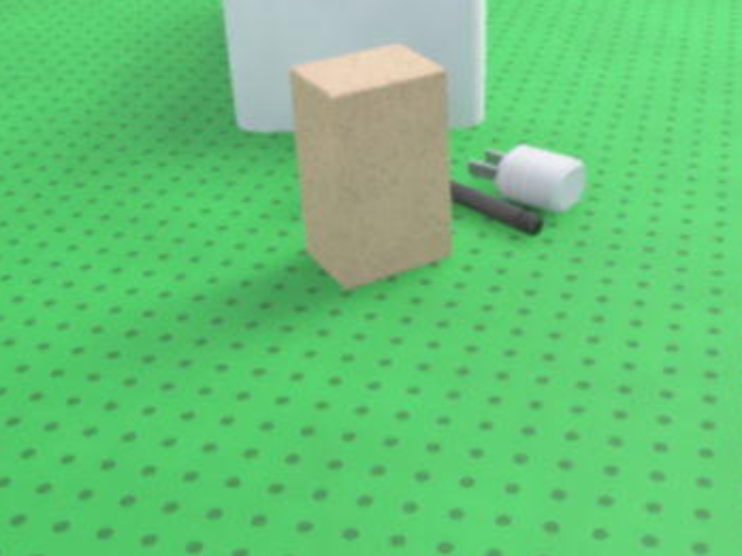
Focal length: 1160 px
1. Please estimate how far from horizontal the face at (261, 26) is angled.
90 deg.
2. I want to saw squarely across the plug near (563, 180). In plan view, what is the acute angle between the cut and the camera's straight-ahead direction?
39 deg.
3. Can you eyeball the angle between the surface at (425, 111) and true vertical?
0 deg.
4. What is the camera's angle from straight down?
60 deg.
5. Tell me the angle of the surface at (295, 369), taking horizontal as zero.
0 deg.
